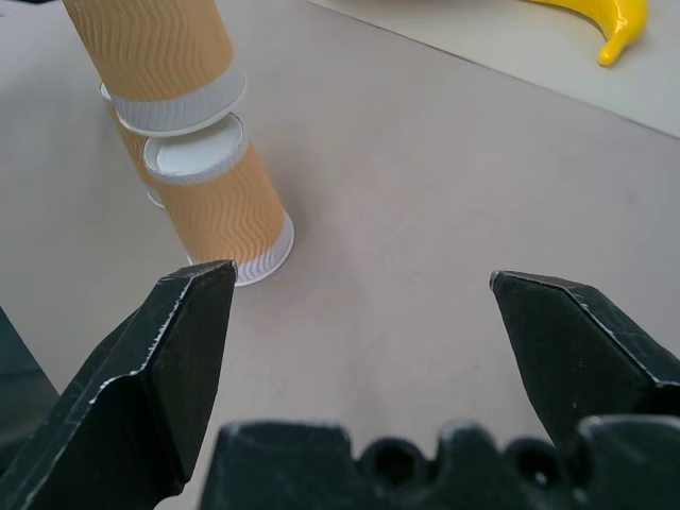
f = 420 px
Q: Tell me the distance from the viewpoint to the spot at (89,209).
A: 30.7 cm.
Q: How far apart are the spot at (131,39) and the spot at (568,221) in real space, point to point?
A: 25.3 cm.
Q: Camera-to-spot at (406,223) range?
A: 27.0 cm.
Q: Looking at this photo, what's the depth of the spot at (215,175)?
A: 20.6 cm.
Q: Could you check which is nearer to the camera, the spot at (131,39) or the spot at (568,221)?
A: The spot at (131,39).
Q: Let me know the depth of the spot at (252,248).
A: 24.6 cm.
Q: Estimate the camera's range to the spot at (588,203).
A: 26.3 cm.
